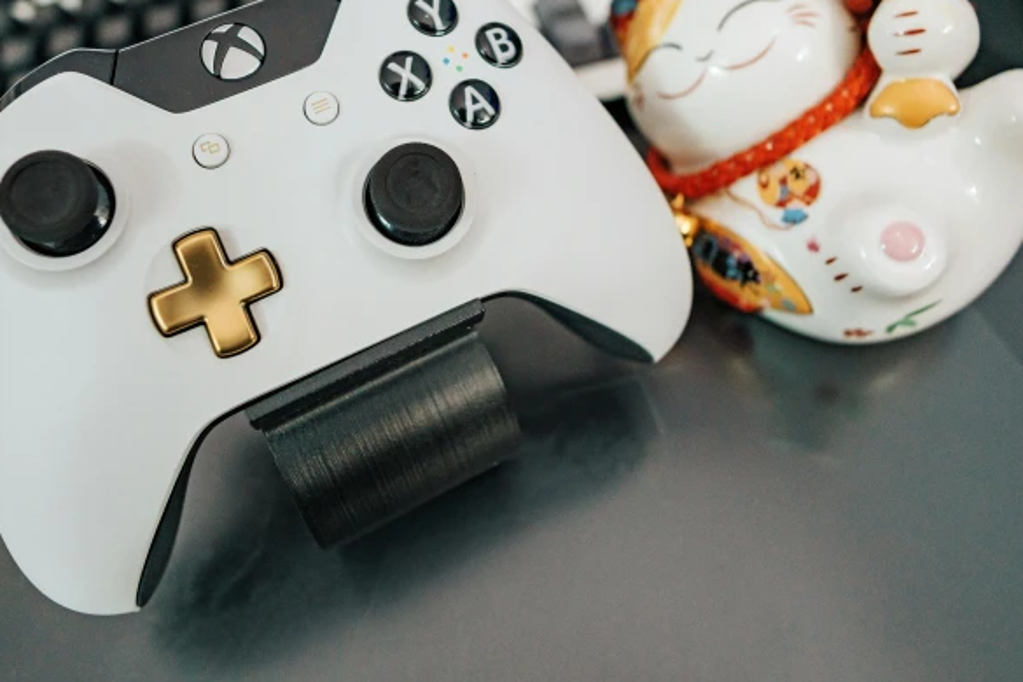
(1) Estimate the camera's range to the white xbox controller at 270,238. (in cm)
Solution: 21.1 cm
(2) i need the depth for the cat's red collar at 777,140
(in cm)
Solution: 22.8 cm
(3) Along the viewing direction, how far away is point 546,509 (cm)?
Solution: 24.8 cm
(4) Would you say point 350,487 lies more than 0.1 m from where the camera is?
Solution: yes
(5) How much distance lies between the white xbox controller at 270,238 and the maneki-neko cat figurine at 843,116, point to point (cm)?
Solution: 13.0 cm
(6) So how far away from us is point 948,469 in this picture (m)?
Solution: 0.246 m
